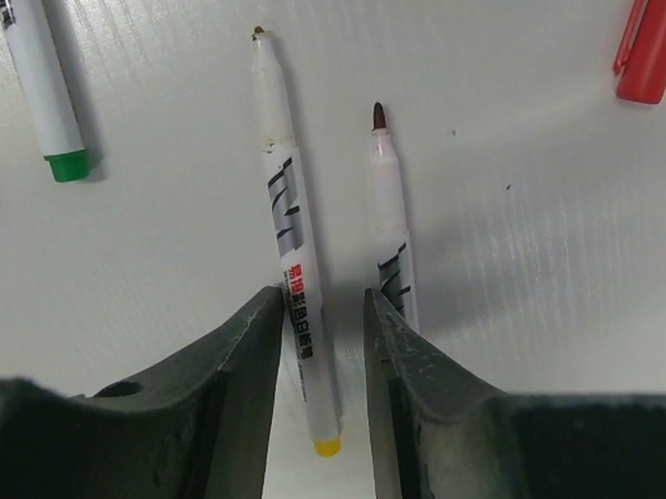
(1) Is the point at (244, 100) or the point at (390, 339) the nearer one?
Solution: point at (390, 339)
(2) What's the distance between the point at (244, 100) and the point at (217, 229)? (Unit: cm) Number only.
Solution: 3.7
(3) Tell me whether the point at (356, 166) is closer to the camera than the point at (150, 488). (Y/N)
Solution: N
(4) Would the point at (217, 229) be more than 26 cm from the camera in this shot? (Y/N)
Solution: N
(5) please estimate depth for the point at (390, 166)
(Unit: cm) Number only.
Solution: 13.6
